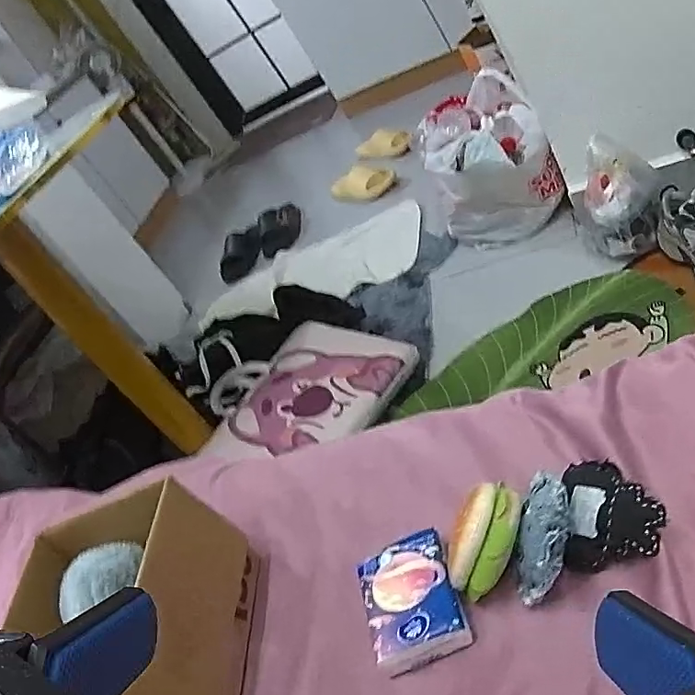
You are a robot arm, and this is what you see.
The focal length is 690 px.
The side of the image the grey-blue cloth @ (545, 509) must move toward to reach the cardboard box @ (203, 575) is the left.
direction to move the cardboard box @ (203, 575) to reach the plush hamburger, left or right: right
To reach the cardboard box @ (203, 575), the blue tissue pack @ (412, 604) would have to move horizontally in the image, toward the left.
